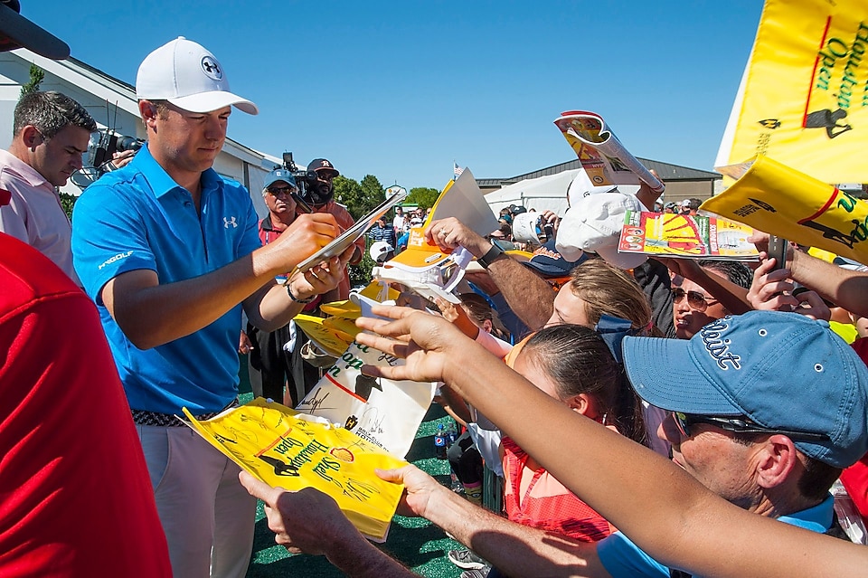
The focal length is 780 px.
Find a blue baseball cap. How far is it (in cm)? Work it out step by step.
Position in the image: (551, 261)
Edge pixels: (522, 261), (586, 260)
Size in the image = √((586 − 522)² + (261 − 260)²) = 64 px
Actual size ≈ 20.6 cm
Distance = focal length × actual size / size in the image = 780 × 20.6 / 64 = 251.1 cm
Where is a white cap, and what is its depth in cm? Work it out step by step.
Position in the image: (187, 79)
Edge pixels: (141, 63), (259, 110)
Size in the image = √((259 − 141)² + (110 − 63)²) = 127 px
Actual size ≈ 26.4 cm
Distance = focal length × actual size / size in the image = 780 × 26.4 / 127 = 162.1 cm
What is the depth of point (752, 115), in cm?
141.9
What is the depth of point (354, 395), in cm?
154.6
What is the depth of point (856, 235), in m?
1.29
